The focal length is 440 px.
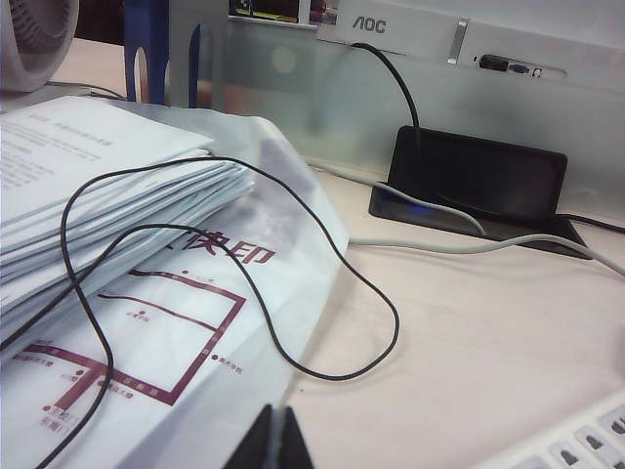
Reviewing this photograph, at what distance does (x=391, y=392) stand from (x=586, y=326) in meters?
0.213

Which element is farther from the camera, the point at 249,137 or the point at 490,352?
the point at 249,137

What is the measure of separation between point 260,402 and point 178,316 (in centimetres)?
8.0

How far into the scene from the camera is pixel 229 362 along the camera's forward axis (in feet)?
0.916

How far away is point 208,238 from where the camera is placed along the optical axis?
0.379 m

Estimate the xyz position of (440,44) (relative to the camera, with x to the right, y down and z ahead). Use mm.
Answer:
(200, -318, 742)

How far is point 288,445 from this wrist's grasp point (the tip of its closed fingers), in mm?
11

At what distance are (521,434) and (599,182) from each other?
46.3cm

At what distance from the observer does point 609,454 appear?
0.241 m

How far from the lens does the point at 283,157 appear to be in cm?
45.9

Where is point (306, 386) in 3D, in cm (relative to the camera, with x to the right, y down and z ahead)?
(-1.0, 10.1, 29.9)

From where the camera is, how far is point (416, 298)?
0.402m

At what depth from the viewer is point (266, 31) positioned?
1.972 ft

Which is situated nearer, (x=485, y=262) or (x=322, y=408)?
(x=322, y=408)

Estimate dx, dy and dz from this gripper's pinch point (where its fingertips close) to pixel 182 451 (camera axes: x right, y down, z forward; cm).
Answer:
(-6.4, 7.6, 14.0)

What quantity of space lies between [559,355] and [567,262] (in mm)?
175

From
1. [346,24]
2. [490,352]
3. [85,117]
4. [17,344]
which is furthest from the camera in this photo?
[346,24]

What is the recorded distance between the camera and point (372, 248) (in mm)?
469

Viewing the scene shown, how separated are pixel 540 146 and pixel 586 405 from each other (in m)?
0.394

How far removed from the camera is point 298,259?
377mm

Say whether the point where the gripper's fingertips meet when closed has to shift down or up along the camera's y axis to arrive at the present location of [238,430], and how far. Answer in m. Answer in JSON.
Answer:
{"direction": "down", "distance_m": 0.074}

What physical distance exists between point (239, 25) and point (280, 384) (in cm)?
50.2

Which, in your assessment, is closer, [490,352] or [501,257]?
[490,352]

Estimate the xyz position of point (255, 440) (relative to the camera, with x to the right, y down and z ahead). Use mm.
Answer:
(-12, 38, 83)

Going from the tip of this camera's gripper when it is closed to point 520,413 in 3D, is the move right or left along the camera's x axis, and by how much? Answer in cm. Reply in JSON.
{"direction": "right", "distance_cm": 14.5}

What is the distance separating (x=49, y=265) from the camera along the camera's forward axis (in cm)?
26.6

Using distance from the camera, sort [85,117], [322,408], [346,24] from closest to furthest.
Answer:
[322,408] < [85,117] < [346,24]
